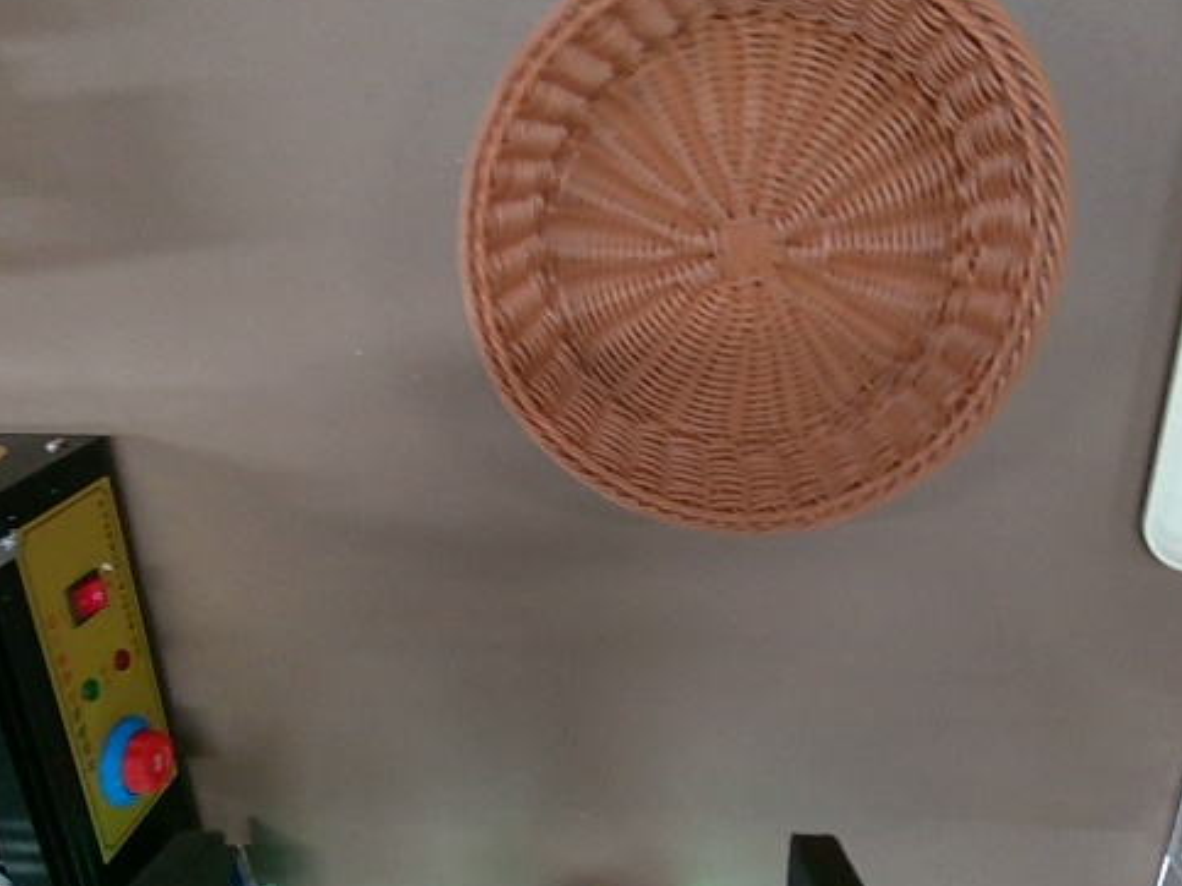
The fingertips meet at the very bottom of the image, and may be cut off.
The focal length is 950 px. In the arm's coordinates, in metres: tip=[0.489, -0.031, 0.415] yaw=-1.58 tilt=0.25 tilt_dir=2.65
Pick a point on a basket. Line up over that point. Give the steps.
Basket: pixel (767, 231)
Going straight down, the gripper lands at: (645, 366)
Offset right in the image ≈ 0.063 m
Offset up in the image ≈ 0.074 m
Image right, in the arm's axes = (cos(yaw), sin(yaw)) = (cos(-1.58), sin(-1.58)) = (-0.009, -1.000)
Image up, in the arm's axes = (-sin(yaw), cos(yaw)) = (1.000, -0.009)
Move = offset right * image right + offset up * image up = 0.063 * (-0.009, -1.000) + 0.074 * (1.000, -0.009) = (0.073, -0.064) m
Goal = tip + move = (0.489, -0.031) + (0.073, -0.064) = (0.562, -0.095) m
Distance to move = sqrt(0.073^2 + (-0.064)^2) = 0.097 m
Lined up to begin with (within 0.02 m)? 0.097 >= 0.02, so no
